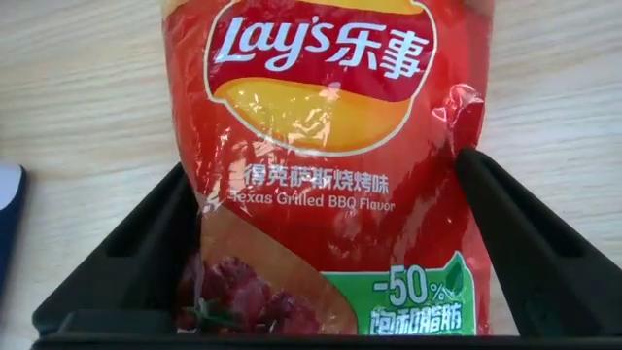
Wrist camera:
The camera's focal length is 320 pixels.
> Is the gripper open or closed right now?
The gripper is open, with its dark fingers spread to either side of the red packet.
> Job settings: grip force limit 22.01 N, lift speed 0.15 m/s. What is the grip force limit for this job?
The grip force limit is 22.01 N.
> Distance of point (526, 42) from the lens? A rough figure will do. Don't use digits.
eighteen centimetres
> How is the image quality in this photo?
The photo is bright but slightly soft, with shiny reflections on the packet.
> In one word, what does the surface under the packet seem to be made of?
Wood
> I want to know how far the pale wooden tabletop near (87, 87) is from the camera. A rough figure will do. Don't use digits.
twenty-three centimetres
